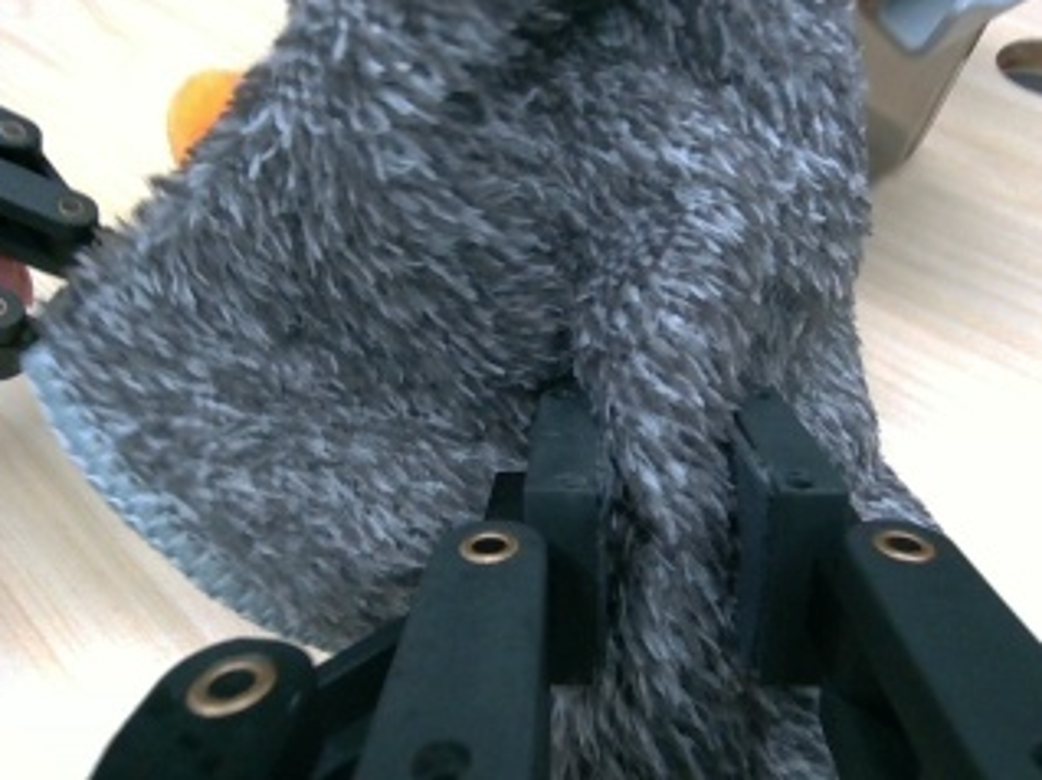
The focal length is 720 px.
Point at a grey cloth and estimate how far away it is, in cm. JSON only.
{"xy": [525, 191], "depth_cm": 9.4}
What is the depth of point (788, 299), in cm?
9.8
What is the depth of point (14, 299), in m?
0.141
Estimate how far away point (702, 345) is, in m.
0.088
